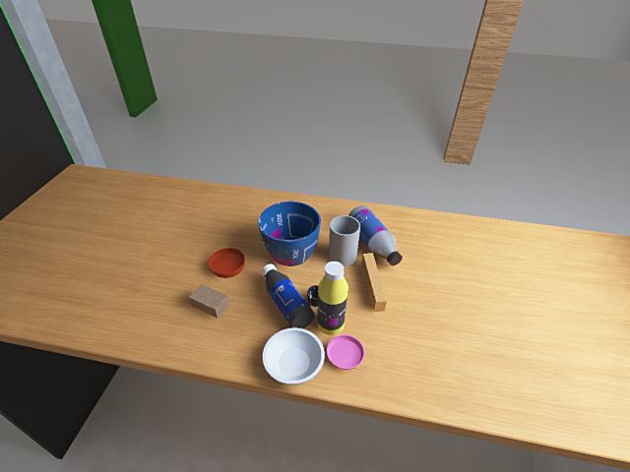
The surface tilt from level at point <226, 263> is 0°.
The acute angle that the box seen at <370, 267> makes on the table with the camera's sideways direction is 84°.
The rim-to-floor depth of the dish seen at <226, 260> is 0.013 m.
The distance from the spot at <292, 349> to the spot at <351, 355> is 0.103 m.
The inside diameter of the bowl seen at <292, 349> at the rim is 0.093 m.
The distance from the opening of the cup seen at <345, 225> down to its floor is 0.085 m.
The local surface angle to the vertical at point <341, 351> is 90°.
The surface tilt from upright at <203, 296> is 89°.
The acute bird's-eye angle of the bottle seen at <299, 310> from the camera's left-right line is 59°.
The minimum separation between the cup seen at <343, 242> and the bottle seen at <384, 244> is 0.021 m.
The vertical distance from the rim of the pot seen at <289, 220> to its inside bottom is 0.087 m.
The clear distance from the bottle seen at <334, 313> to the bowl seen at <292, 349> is 0.027 m.
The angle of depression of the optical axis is 42°.
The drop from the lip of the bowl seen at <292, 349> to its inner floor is 0.024 m.
